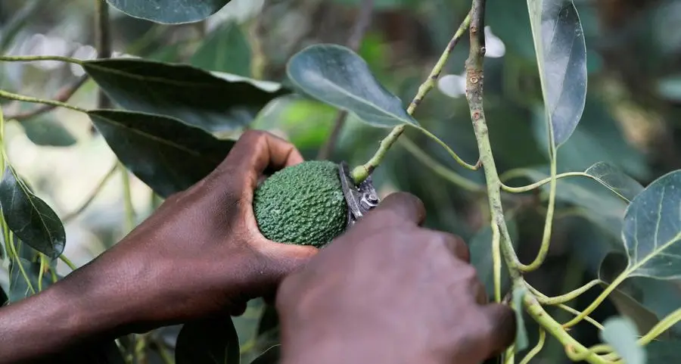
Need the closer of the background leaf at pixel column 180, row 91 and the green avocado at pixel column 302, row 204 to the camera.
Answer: The green avocado is nearer the lens.
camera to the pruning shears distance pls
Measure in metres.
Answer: Approximately 0.726 m.
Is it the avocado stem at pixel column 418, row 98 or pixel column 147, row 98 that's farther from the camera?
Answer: Pixel column 147, row 98, it's more distant.
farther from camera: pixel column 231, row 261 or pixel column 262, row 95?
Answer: I'd go with pixel column 262, row 95.
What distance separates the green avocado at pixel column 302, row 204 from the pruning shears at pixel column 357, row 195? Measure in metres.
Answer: I get 0.044 m.
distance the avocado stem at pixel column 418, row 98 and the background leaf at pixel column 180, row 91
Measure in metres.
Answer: 0.234 m
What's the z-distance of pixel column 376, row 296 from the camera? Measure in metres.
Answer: It's 0.612 m away.
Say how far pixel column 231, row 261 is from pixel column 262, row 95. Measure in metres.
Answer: Straight line: 0.209 m.
